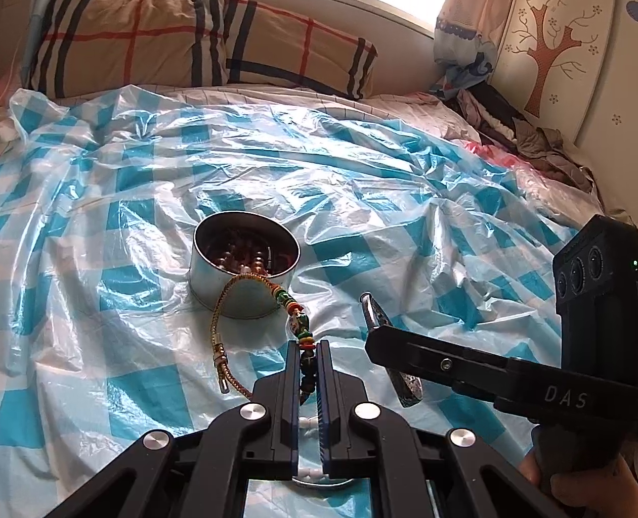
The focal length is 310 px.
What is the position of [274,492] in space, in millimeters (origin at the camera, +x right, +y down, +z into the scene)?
(-23, 132, 140)

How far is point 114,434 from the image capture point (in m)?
0.134

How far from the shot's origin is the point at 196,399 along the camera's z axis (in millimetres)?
186

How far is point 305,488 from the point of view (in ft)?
0.485

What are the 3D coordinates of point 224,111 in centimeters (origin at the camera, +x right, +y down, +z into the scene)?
(-22.9, -36.9, 69.0)

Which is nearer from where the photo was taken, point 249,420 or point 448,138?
point 249,420

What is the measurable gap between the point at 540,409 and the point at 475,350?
4.0 centimetres

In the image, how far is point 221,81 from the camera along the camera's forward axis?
0.813 metres

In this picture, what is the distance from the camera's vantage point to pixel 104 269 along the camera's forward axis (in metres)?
0.237

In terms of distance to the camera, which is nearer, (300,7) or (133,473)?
(133,473)

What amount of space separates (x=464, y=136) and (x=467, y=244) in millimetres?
808

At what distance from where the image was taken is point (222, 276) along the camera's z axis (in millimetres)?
237

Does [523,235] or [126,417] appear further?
[523,235]

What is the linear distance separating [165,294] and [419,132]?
759 millimetres

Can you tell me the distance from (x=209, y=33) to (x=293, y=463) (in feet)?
3.429

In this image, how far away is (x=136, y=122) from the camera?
544 mm

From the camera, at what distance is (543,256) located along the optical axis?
0.463 m
